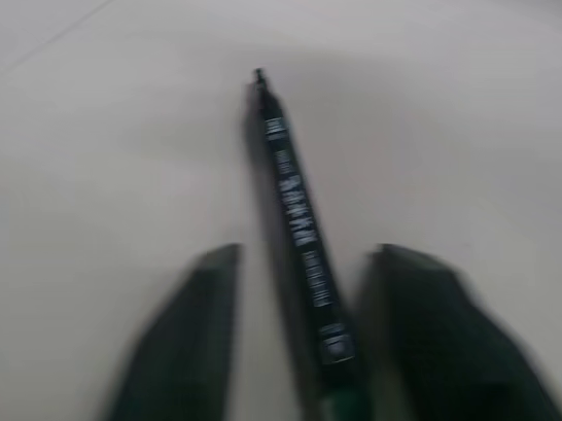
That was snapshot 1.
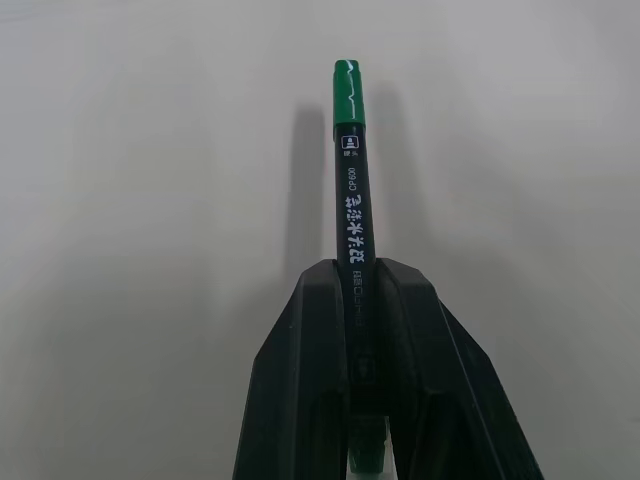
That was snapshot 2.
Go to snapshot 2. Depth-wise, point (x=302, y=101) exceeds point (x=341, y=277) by 7.9 cm.
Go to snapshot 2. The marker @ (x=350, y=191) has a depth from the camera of 10.0 cm.
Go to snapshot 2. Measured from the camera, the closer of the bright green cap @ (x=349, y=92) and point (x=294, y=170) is the bright green cap @ (x=349, y=92).
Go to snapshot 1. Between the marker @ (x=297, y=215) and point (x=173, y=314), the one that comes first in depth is point (x=173, y=314).
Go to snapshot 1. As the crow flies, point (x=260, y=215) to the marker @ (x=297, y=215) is 1.2 cm.
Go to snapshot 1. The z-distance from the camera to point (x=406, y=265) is 9.0 cm.
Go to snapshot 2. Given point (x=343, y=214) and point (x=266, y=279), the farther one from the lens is point (x=266, y=279).
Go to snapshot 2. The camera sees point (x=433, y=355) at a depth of 6.1 cm.
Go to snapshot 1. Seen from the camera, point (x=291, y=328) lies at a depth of 9.1 cm.
